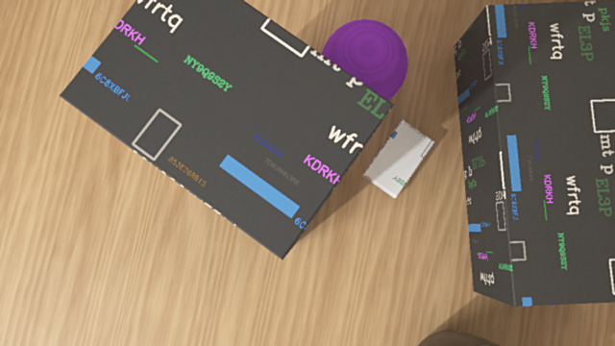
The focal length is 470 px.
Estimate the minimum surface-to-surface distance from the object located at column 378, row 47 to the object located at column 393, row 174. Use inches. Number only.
0.9
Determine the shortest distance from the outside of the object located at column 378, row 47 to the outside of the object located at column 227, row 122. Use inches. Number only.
1.3
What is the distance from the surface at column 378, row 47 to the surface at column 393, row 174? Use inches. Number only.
4.0
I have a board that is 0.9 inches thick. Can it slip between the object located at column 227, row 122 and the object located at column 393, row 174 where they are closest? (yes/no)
no
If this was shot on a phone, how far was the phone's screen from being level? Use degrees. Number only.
7
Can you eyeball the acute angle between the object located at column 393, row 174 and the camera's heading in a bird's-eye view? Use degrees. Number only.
36
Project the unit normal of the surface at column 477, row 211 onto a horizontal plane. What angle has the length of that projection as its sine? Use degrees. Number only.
90
